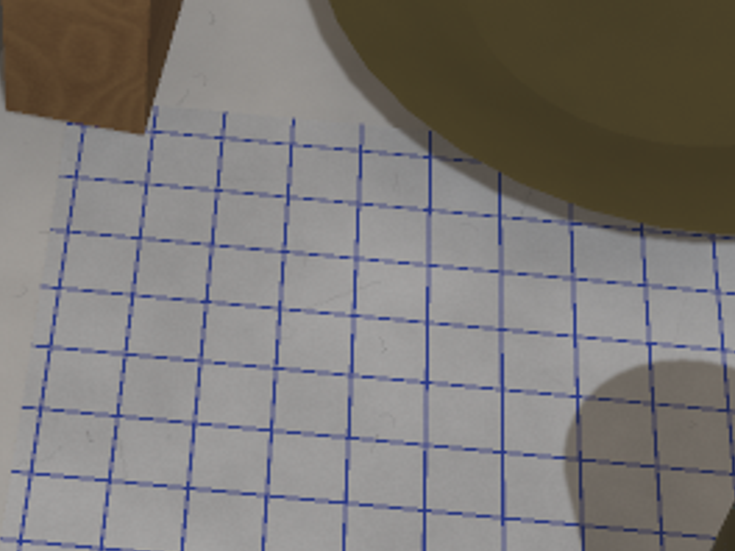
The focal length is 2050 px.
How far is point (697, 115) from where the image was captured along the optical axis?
58.3 centimetres

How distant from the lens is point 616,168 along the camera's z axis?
0.56 m

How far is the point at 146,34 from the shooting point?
0.53 m

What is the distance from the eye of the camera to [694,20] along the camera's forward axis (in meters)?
0.61

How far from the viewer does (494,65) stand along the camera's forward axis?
585mm

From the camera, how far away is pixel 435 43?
58.0 cm
